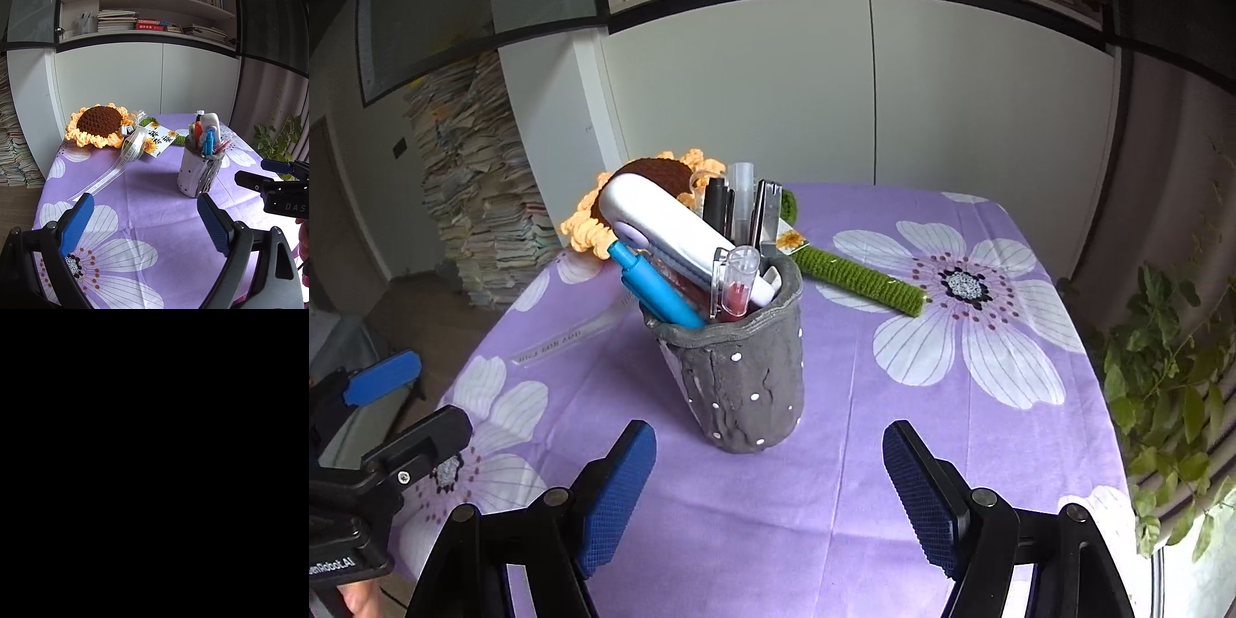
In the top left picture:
**For point (195, 170) and the card near (158, 140), whose distance to the camera is larger? Reply in plain English.**
The card near (158, 140) is farther.

**Tell me if the crocheted sunflower near (99, 128) is beyond 20 centimeters from the camera.**
yes

**Would you say the white ribbon near (120, 164) or point (159, 275) is farther from the camera? Reply in plain English.**
That would be the white ribbon near (120, 164).

**Check whether point (123, 60) lies at a greater depth than point (144, 166).**
yes

**Can you tell how far point (145, 247) is from the camera? Use centimetres. Reply in plain English.**
It's 18.1 centimeters away.

